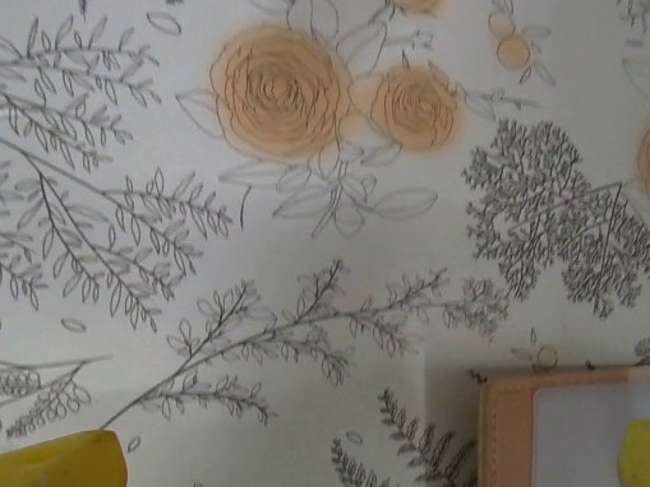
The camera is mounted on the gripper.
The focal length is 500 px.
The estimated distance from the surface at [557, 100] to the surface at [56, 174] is 16 cm.
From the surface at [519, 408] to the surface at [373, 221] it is 7 cm.
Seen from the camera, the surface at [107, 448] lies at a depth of 9 cm.
